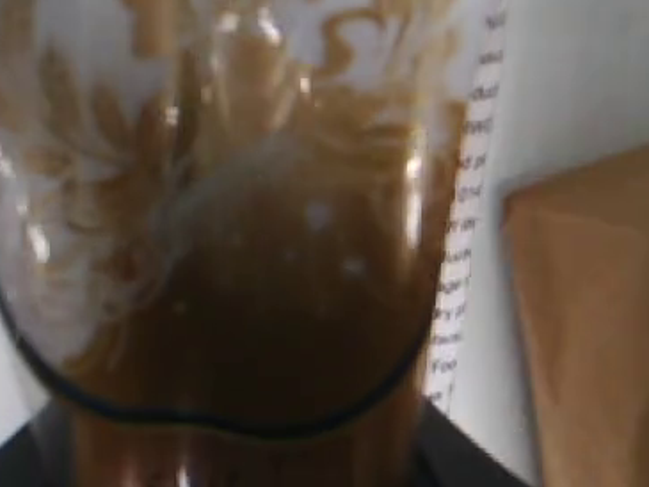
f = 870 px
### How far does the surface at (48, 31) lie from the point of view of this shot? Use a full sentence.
The surface at (48, 31) is at a depth of 2.6 in.

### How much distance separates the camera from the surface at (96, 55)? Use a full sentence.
The camera is separated from the surface at (96, 55) by 2.6 in.

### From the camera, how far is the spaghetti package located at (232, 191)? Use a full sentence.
The depth of the spaghetti package located at (232, 191) is 2.8 in.

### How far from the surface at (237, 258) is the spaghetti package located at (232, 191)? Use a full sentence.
Measured point to point, the spaghetti package located at (232, 191) and the surface at (237, 258) are 0.2 in apart.

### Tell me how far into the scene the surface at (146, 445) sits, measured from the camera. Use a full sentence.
Along the camera's viewing axis, the surface at (146, 445) is 3.0 in out.

